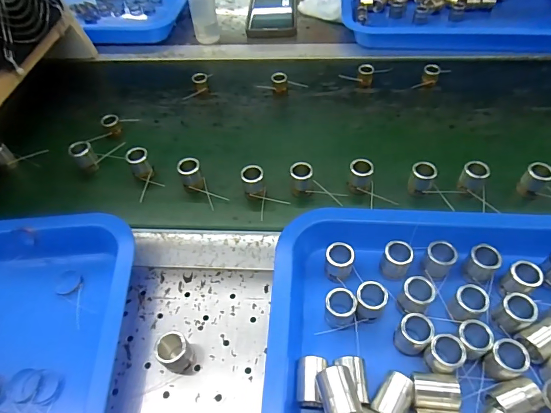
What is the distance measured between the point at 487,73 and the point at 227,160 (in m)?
0.374

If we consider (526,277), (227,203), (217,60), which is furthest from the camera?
(217,60)

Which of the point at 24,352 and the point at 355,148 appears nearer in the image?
the point at 24,352

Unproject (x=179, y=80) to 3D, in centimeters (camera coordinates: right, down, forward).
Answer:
(-13.3, -17.5, 53.5)

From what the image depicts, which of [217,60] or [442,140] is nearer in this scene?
[442,140]

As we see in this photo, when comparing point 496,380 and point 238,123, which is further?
point 238,123

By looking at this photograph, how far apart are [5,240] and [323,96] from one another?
0.380m

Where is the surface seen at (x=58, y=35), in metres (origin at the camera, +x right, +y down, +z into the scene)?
(-0.282, -0.222, 0.505)

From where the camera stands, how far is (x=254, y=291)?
33.1 centimetres

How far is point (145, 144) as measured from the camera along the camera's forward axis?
1.497 feet

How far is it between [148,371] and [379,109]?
383mm

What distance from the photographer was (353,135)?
1.490ft

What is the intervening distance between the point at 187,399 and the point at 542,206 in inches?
14.56

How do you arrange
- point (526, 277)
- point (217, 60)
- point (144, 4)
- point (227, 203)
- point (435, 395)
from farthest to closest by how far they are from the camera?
point (144, 4) > point (217, 60) > point (227, 203) > point (526, 277) > point (435, 395)

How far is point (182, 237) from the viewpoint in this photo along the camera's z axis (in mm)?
369

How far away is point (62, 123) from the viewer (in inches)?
19.10

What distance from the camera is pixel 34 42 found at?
45.9 centimetres

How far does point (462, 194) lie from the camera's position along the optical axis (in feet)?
1.271

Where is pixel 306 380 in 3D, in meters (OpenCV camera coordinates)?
(0.022, 0.122, 0.269)

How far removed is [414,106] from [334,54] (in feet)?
0.479

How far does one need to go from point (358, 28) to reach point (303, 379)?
47.6 cm

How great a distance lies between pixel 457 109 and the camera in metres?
0.476

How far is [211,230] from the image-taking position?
0.374 m
